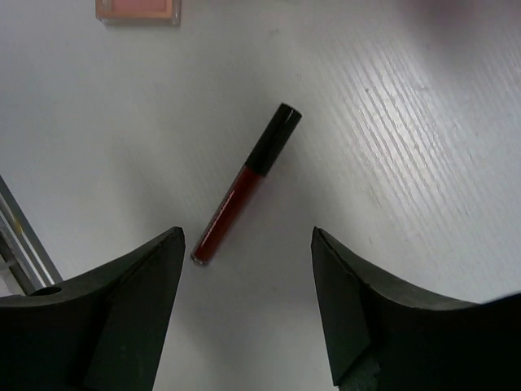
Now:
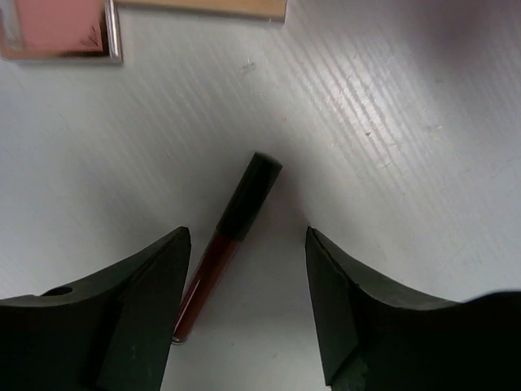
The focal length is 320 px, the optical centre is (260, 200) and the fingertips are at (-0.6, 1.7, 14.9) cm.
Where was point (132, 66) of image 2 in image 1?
[185, 29]
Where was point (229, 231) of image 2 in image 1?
[254, 167]
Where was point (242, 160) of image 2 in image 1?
[266, 114]
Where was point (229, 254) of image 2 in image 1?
[254, 187]
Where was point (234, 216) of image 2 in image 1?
[258, 153]
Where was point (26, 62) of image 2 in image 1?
[111, 21]
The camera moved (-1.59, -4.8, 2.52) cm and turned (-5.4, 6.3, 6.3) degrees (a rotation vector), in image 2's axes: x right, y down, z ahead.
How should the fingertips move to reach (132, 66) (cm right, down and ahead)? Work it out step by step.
In image 1: (185, 29)
Lens distortion: small
With the camera's turn undone = (185, 29) rotated by (5.4, -6.3, -6.3) degrees = (119, -7)
Parallax in y = -7 − 66 = -73 px
Pixels from centre = -7 − 200 = -207 px
Depth = (focal length × move down − pixels from centre × move ahead) / parallax = (320 × (-4.8) − (-207) × 2.52) / (-73) = (-1536 − (-521.64)) / (-73) = -1014.36 / (-73) = 13.9 cm
Right of the camera = (x − centre x) × depth / focal length = (132 − 260) × 13.9 / 320 = -5.6 cm
Down from the camera = (y − centre y) × depth / focal length = (66 − 200) × 13.9 / 320 = -5.8 cm
From the fingertips = (right, down, depth) − fingertips = (-5.6, -5.8, 13.9) − (-0.6, 1.7, 14.9) = (-5.0, -7.5, -1.0) cm
Between the fingers? no
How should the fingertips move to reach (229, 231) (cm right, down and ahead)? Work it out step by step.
In image 1: (254, 167)
Lens distortion: small
With the camera's turn undone = (254, 167) rotated by (5.4, -6.3, -6.3) degrees = (213, 139)
Parallax in y = 139 − 231 = -92 px
Pixels from centre = 139 − 200 = -61 px
Depth = (focal length × move down − pixels from centre × move ahead) / parallax = (320 × (-4.8) − (-61) × 2.52) / (-92) = (-1536 − (-153.72)) / (-92) = -1382.28 / (-92) = 15.0 cm
Right of the camera = (x − centre x) × depth / focal length = (229 − 260) × 15.0 / 320 = -1.5 cm
Down from the camera = (y − centre y) × depth / focal length = (231 − 200) × 15.0 / 320 = 1.5 cm
From the fingertips = (right, down, depth) − fingertips = (-1.5, 1.5, 15.0) − (-0.6, 1.7, 14.9) = (-0.9, -0.2, 0.1) cm
Between the fingers? yes
